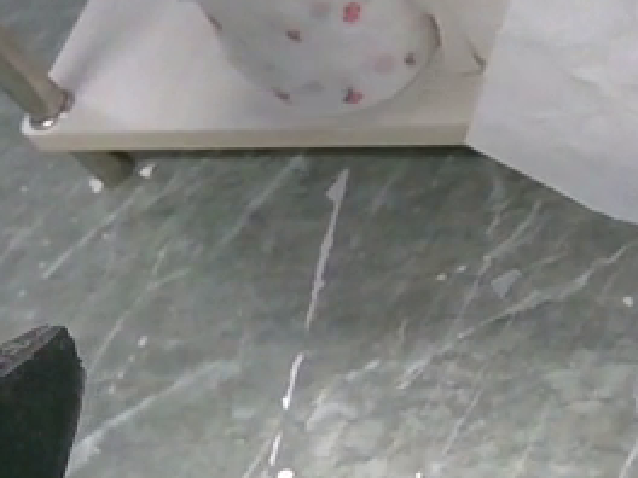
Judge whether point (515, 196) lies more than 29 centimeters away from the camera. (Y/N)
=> Y
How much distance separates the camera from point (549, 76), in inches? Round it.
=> 15
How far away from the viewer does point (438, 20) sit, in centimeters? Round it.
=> 43
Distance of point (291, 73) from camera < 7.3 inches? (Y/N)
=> N
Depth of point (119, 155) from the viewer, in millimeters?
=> 606
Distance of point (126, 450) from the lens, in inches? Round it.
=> 20
